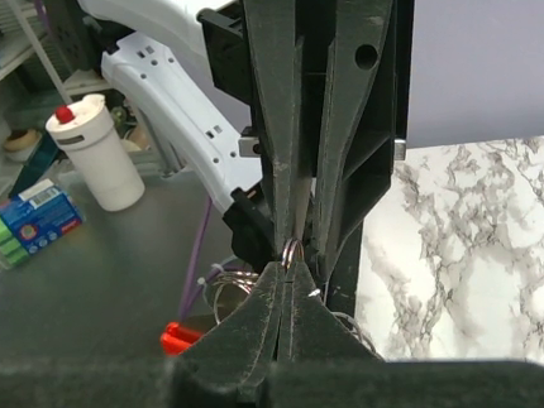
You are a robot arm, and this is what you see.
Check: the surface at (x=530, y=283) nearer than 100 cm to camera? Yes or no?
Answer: yes
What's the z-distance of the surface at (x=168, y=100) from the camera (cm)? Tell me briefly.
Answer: About 49.2 cm.
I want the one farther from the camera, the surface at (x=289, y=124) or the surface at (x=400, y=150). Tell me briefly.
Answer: The surface at (x=400, y=150).
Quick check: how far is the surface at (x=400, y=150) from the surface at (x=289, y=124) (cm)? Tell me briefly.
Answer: approx 7.7 cm
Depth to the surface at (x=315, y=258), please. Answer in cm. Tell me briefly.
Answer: 16.2 cm or so.
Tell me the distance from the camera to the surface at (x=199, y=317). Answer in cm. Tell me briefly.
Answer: About 58.4 cm.
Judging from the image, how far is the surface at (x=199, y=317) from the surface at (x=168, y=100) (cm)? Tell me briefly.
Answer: I'd say 25.1 cm.
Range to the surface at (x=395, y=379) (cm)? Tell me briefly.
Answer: I'd say 3.2 cm.
